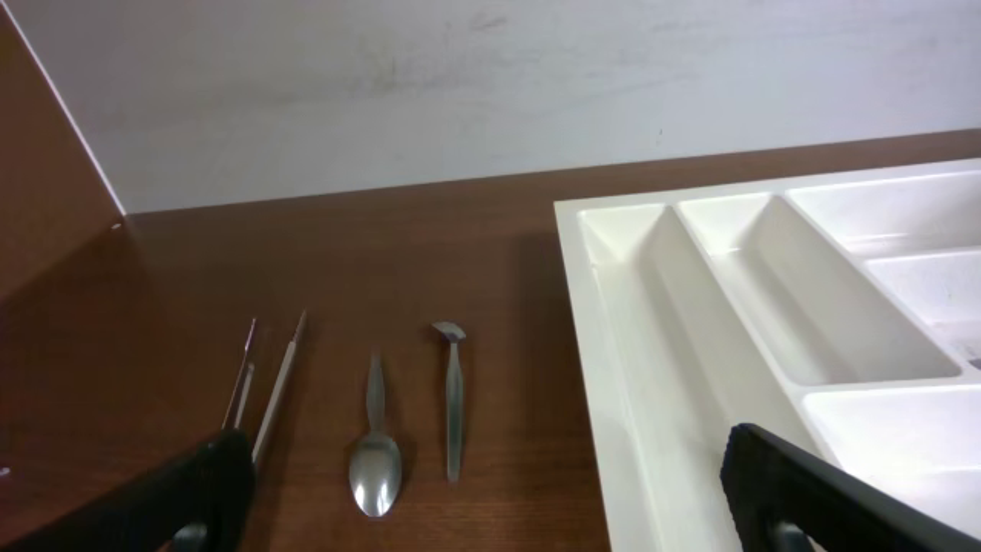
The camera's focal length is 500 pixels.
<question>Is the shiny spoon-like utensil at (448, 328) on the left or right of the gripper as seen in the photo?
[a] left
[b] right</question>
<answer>a</answer>
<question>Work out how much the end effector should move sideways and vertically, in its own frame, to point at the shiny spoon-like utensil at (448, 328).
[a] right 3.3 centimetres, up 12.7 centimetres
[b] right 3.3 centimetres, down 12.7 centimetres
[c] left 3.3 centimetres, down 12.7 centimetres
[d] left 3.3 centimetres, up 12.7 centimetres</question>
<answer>c</answer>
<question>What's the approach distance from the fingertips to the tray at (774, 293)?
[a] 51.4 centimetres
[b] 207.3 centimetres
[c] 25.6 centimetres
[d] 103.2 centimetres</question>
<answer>c</answer>
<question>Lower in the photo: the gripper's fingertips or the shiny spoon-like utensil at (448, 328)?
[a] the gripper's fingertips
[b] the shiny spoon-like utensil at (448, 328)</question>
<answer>a</answer>
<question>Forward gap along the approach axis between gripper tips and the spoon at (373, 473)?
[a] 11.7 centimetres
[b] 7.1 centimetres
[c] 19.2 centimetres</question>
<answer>a</answer>
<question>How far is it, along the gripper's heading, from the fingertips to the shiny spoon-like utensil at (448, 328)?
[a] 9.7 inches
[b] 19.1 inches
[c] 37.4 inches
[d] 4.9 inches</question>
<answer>a</answer>
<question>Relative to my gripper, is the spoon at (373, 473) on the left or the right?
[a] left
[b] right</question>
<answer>a</answer>
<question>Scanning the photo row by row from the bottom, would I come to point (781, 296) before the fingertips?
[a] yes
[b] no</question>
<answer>b</answer>
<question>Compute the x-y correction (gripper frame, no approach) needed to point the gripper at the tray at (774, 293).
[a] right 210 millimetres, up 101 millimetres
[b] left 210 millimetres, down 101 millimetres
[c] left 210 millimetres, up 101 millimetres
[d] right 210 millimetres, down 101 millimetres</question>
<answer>d</answer>
